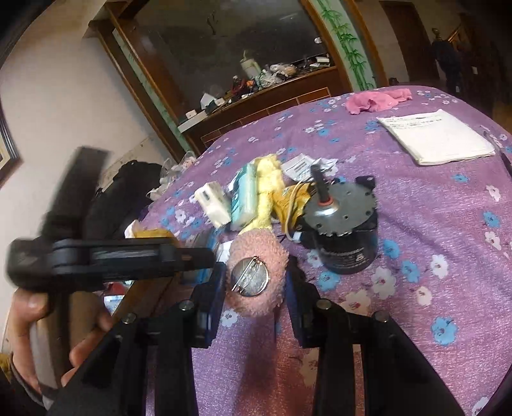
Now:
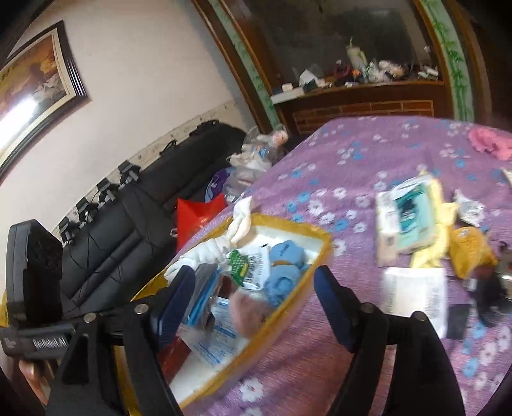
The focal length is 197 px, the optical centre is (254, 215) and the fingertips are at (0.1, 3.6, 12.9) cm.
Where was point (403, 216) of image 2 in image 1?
[233, 197]
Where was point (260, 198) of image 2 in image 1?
[147, 221]
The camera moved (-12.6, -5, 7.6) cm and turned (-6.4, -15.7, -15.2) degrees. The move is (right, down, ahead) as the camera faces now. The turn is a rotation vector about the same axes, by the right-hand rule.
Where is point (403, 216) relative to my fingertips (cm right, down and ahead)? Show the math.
In image 1: (233, 197)
Lens distortion: too large to triangulate
Depth: about 18.5 cm
Right of the camera: about 17.7 cm
Down from the camera: about 0.1 cm
Offset = (right, down, depth) - fingertips = (17.7, 0.1, 18.5) - (0.1, 3.6, 12.9) = (17.6, -3.5, 5.6) cm
If I closed now, would that point be between the fingertips? no
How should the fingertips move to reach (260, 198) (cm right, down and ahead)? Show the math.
In image 1: (147, 221)
Lens distortion: too large to triangulate
Depth: about 38.6 cm
Right of the camera: about 1.0 cm
Down from the camera: about -3.2 cm
Offset = (right, down, depth) - fingertips = (1.0, -3.2, 38.6) - (0.1, 3.6, 12.9) = (0.9, -6.8, 25.7) cm
If I closed now, would that point be between the fingertips? no
